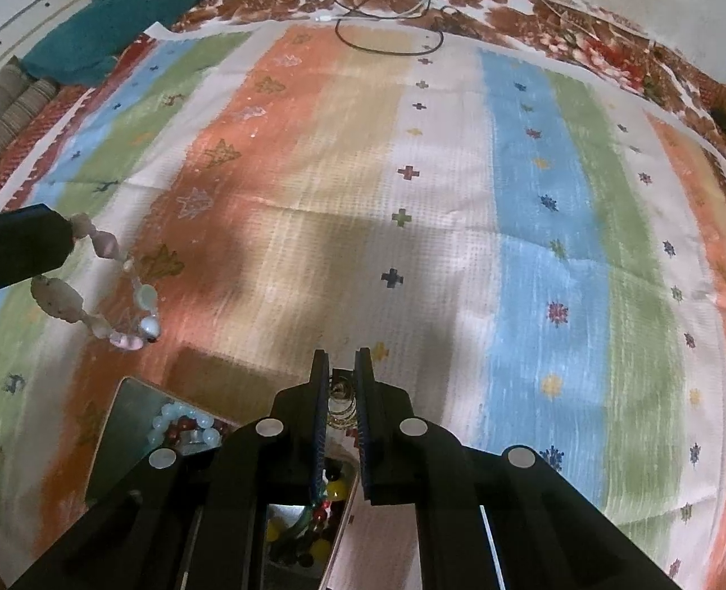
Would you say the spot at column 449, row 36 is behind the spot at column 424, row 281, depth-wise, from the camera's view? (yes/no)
Yes
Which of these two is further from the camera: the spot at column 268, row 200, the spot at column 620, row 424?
The spot at column 268, row 200
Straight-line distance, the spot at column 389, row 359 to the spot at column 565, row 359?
13.8 centimeters
